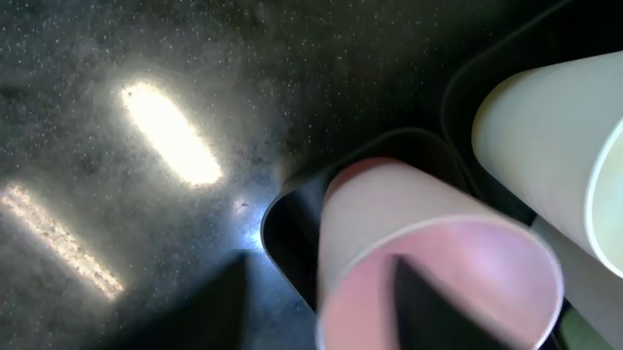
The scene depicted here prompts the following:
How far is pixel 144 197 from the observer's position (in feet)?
0.558

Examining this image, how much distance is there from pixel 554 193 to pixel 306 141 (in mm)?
106

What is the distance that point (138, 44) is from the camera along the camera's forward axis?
0.494ft

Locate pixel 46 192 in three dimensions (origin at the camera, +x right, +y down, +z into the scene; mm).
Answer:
(-138, 9, 167)

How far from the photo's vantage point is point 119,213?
0.564 ft

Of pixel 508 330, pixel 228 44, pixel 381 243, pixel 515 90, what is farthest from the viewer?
pixel 228 44

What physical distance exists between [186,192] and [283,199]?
53 millimetres

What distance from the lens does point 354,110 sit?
0.163 meters

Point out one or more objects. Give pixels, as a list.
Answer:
- pink cup (428, 243)

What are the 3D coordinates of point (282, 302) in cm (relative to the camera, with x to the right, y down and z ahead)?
(-1.3, 7.7, 19.0)

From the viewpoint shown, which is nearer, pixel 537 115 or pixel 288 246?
pixel 537 115

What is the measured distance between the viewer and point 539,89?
0.377ft

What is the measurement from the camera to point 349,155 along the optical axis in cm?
16.4

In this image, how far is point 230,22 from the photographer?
0.150 m

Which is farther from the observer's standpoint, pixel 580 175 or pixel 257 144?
pixel 257 144

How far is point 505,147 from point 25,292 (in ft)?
0.855

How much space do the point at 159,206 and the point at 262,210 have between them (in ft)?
0.184

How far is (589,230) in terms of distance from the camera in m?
0.088
